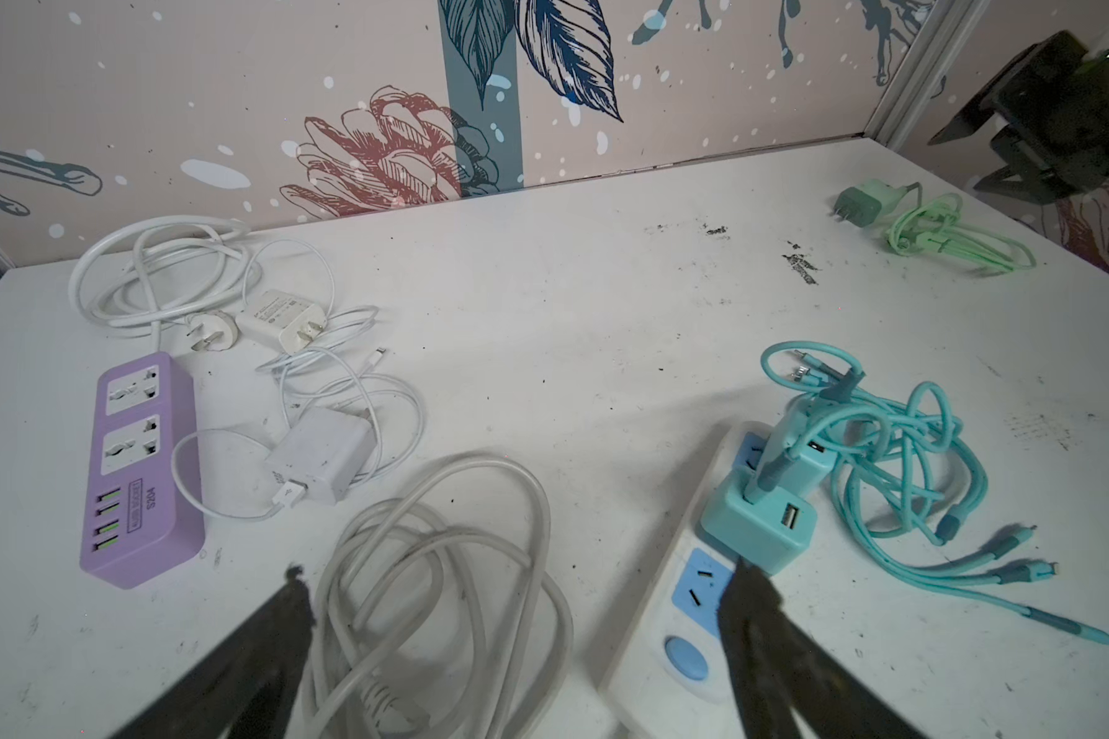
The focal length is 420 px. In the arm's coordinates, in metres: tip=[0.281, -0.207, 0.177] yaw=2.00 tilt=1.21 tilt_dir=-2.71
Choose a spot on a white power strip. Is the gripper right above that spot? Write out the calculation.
White power strip: at (684, 613)
Going straight down, the gripper lands at: (507, 693)
Gap right in the image: about 0.092 m
Gap up in the image: about 0.027 m
Image right, in the arm's axes = (cos(yaw), sin(yaw)) = (cos(2.00), sin(2.00)) = (-0.416, 0.909)
Image up, in the arm's axes = (-sin(yaw), cos(yaw)) = (-0.909, -0.416)
Move = gap right * image right + gap up * image up = 0.092 * (-0.416, 0.909) + 0.027 * (-0.909, -0.416) = (-0.063, 0.072) m
Goal = tip + move = (0.281, -0.207) + (-0.063, 0.072) = (0.218, -0.135) m
Length of the move = sqrt((-0.063)^2 + 0.072^2) = 0.096 m
Lined up (within 0.02 m)? 0.096 >= 0.02, so no
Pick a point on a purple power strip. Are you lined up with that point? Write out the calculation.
Purple power strip: at (136, 471)
Going straight down, the gripper lands at: (507, 693)
Gap right in the image: about -0.237 m
Gap up in the image: about 0.106 m
Image right, in the arm's axes = (cos(yaw), sin(yaw)) = (cos(2.00), sin(2.00)) = (-0.416, 0.909)
Image up, in the arm's axes = (-sin(yaw), cos(yaw)) = (-0.909, -0.416)
Move = gap right * image right + gap up * image up = -0.237 * (-0.416, 0.909) + 0.106 * (-0.909, -0.416) = (0.002, -0.260) m
Goal = tip + move = (0.281, -0.207) + (0.002, -0.260) = (0.283, -0.467) m
Length of the move = sqrt(0.002^2 + (-0.260)^2) = 0.260 m
Lined up (within 0.02 m)? 0.260 >= 0.02, so no
